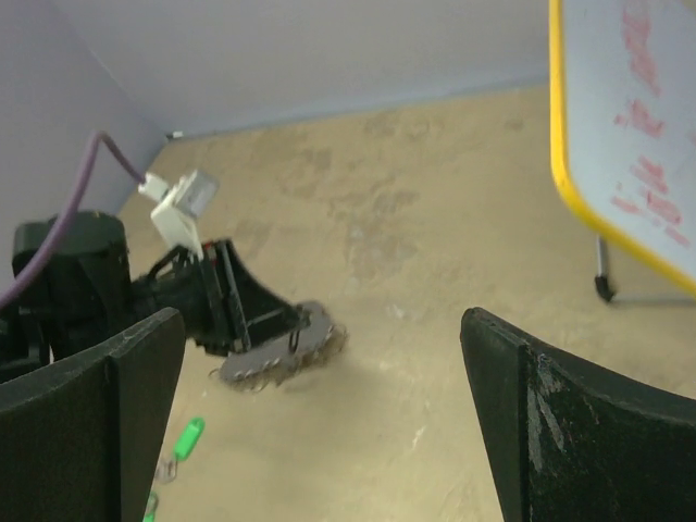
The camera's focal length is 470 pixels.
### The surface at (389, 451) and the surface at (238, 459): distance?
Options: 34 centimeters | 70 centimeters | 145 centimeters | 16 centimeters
16 centimeters

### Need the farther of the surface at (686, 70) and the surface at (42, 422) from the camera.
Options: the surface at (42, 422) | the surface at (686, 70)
the surface at (686, 70)

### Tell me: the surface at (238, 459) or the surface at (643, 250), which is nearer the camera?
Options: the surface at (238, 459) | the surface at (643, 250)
the surface at (643, 250)

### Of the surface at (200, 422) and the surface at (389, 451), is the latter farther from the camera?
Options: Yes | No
No

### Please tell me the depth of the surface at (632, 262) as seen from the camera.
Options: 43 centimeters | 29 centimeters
43 centimeters

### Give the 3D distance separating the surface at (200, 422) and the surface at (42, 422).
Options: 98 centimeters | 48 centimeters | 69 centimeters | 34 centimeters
48 centimeters

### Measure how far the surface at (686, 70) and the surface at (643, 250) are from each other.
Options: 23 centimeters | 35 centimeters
23 centimeters

